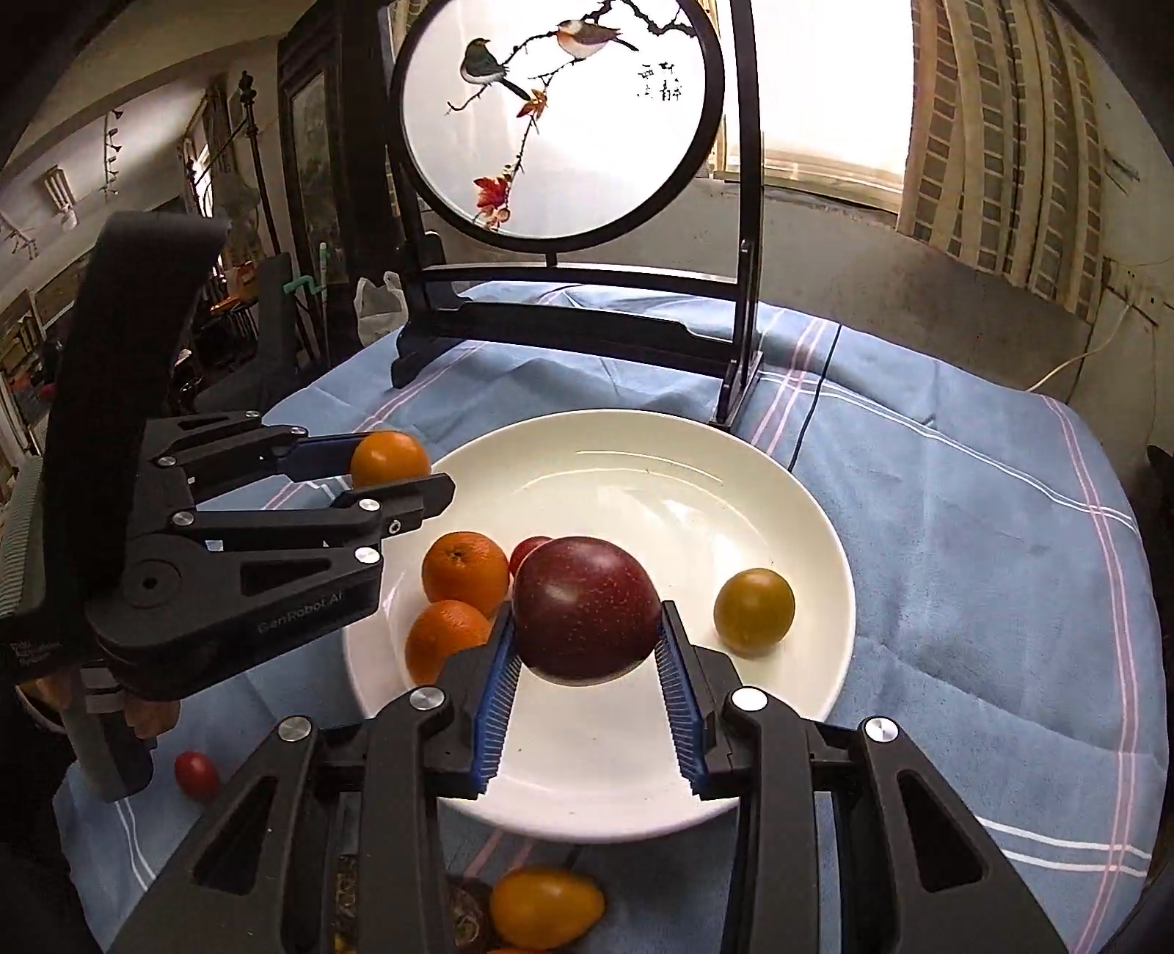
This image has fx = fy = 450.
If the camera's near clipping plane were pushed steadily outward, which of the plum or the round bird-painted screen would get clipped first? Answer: the plum
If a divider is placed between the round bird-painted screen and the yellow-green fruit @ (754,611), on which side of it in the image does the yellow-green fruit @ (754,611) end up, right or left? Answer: right
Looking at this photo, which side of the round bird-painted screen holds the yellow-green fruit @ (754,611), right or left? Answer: right
